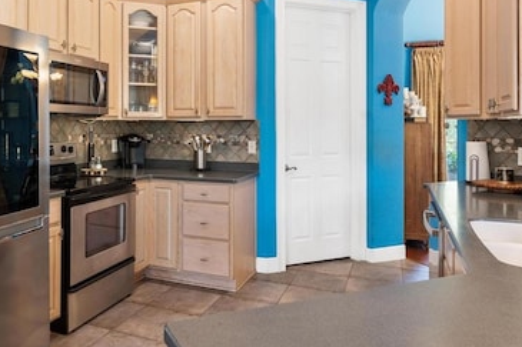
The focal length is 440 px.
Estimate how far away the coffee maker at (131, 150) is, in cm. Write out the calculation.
Edges: (131, 133), (131, 168)
Real size ≈ 32.4 cm
Size in the image = 168 - 133 = 35 px
Depth = focal length × real size / size in the image = 440 × 32.4 / 35 = 407.3 cm
